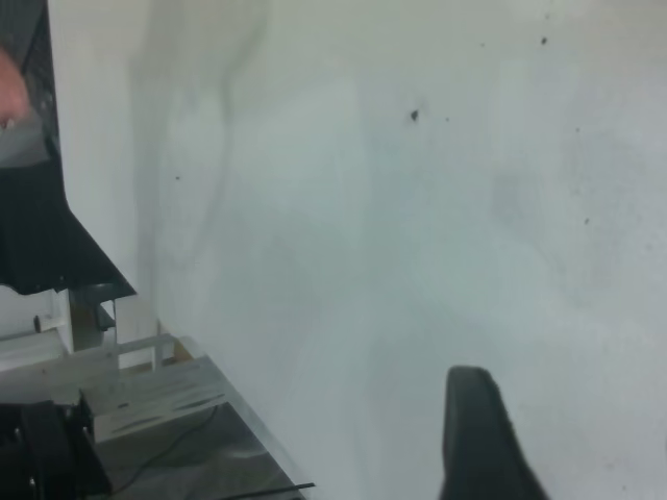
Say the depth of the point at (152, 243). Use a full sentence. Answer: In this image, the depth of the point at (152, 243) is roughly 58.0 centimeters.
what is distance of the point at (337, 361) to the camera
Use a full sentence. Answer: The camera is separated from the point at (337, 361) by 34.9 centimeters.
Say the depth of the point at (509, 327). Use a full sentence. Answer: Measured from the camera, the point at (509, 327) is 24.2 centimeters away.
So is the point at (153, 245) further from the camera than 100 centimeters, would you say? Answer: no
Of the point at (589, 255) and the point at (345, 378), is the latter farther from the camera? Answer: yes
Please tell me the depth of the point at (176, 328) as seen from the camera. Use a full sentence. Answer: In this image, the depth of the point at (176, 328) is roughly 56.1 centimeters.
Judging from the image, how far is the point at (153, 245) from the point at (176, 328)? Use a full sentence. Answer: The point at (176, 328) lies at a distance from the point at (153, 245) of about 8.0 centimeters.
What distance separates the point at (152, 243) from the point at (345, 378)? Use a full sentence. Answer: distance from the point at (152, 243) to the point at (345, 378) is roughly 30.0 centimeters
